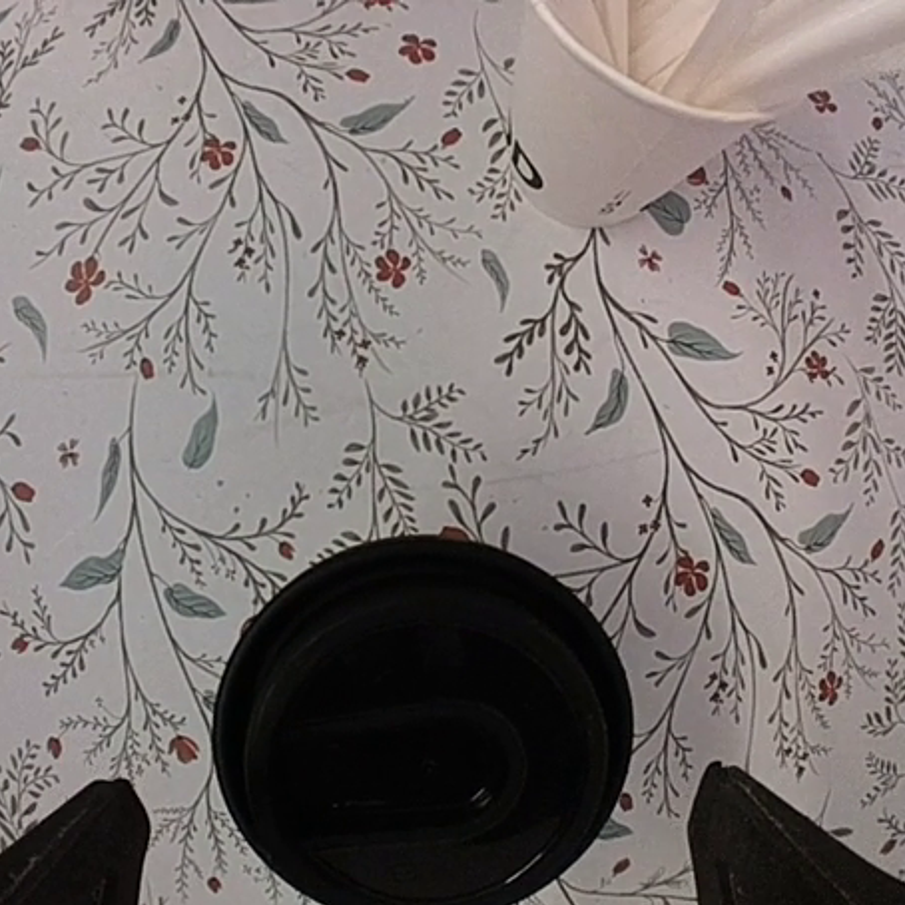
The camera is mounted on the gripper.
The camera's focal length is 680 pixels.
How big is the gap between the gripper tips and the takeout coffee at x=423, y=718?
2.9cm
